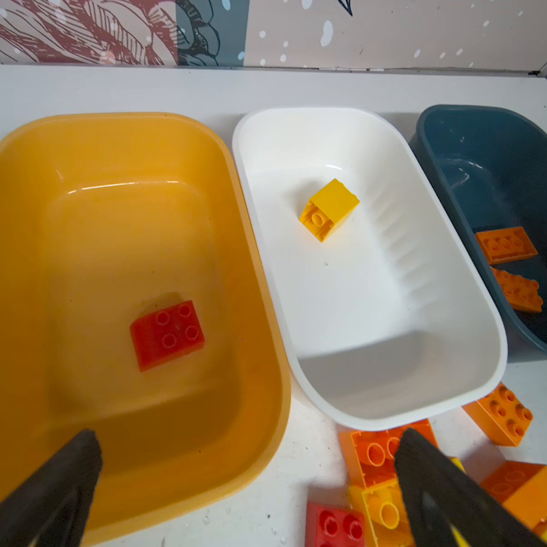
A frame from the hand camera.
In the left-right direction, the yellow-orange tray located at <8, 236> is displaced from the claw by 0.15 meters left.
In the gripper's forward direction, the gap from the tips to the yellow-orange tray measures 0.12 meters.
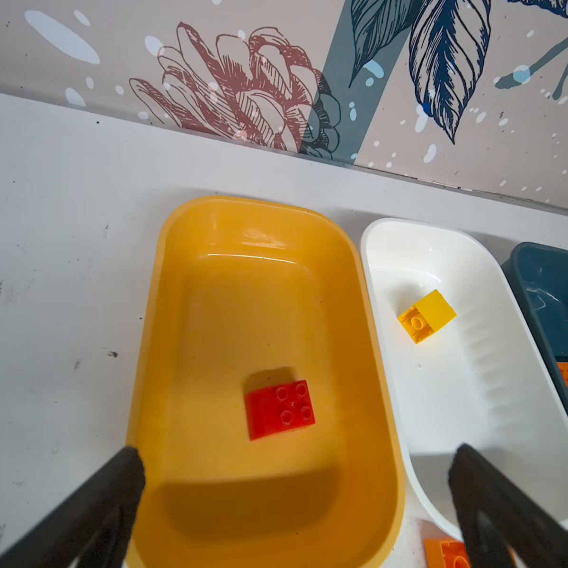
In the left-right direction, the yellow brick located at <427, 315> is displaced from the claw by 0.13 meters right.
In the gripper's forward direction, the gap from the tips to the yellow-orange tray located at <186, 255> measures 0.20 meters.
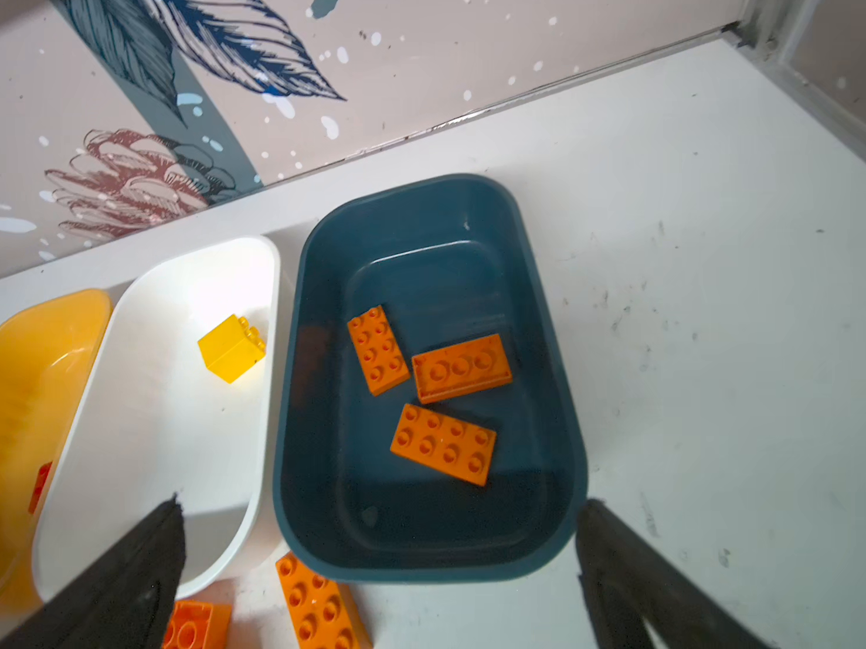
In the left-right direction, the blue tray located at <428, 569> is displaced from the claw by 0.02 meters right.
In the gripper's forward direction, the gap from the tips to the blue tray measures 0.05 meters.
